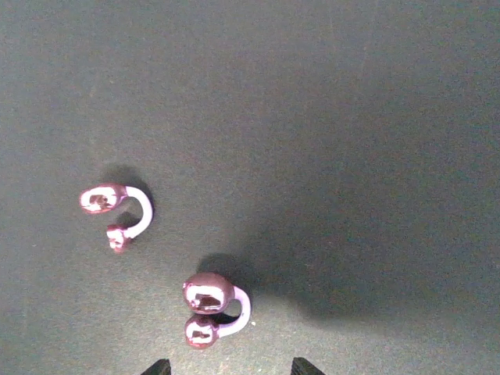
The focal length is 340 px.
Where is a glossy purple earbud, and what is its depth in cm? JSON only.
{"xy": [210, 292], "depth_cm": 12.2}
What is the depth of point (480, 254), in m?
0.12
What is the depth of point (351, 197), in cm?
12.6
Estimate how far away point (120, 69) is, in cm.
14.6
